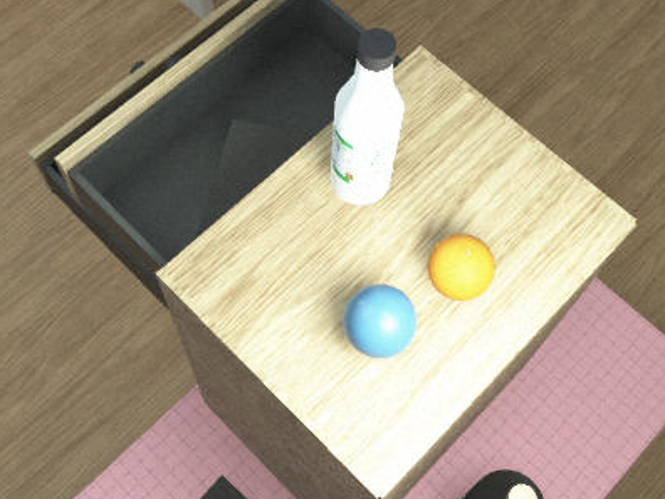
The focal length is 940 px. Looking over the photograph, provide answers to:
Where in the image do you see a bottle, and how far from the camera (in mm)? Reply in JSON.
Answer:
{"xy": [366, 123], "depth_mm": 791}

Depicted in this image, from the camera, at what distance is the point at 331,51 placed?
1.114 m

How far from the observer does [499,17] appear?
2523 mm

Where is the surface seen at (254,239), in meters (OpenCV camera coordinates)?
(-0.075, -0.010, 0.911)

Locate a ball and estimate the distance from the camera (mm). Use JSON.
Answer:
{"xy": [380, 321], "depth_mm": 815}

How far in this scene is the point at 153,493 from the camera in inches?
51.93

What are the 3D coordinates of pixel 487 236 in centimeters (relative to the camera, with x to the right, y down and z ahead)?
(15.2, -1.3, 92.0)

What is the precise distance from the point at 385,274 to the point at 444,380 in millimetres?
114

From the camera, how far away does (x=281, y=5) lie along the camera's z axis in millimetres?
1049

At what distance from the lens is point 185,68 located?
99.4 cm

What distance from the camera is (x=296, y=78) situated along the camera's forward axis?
3.603 feet

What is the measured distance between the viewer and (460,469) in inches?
52.95

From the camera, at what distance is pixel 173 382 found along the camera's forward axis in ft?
6.935
